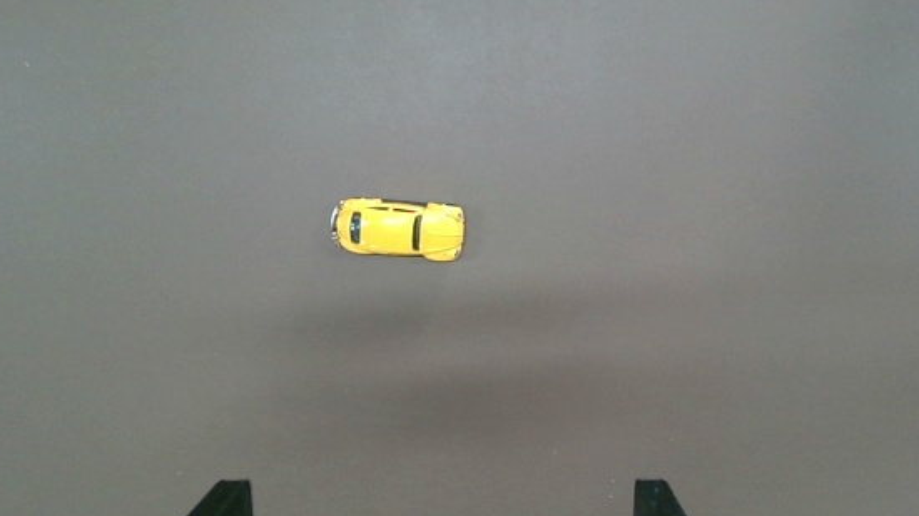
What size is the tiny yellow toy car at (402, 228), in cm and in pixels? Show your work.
True size ≈ 11.0 cm
Endpoints: (331, 221), (464, 234)
Size in pixels = √((464 - 331)² + (234 - 221)²) = 134 px
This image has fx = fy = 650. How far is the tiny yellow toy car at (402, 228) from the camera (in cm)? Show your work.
Distance from the camera = focal length × true size / size in pixels = 650 × 11.0 / 134 = 53.4 cm
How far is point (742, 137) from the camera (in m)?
0.55
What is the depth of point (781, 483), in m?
0.60
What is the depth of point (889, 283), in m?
0.57
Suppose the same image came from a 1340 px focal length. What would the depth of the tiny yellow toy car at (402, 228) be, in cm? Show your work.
Distance from the camera = focal length × true size / size in pixels = 1340 × 11.0 / 134 = 110.0 cm
